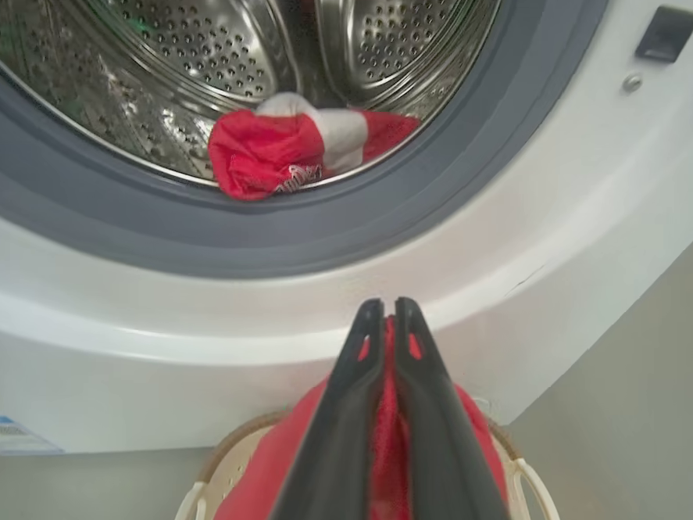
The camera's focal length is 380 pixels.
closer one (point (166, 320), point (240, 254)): point (240, 254)
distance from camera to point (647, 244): 235mm
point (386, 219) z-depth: 238mm
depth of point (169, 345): 304mm
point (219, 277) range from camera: 270mm
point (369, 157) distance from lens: 288mm
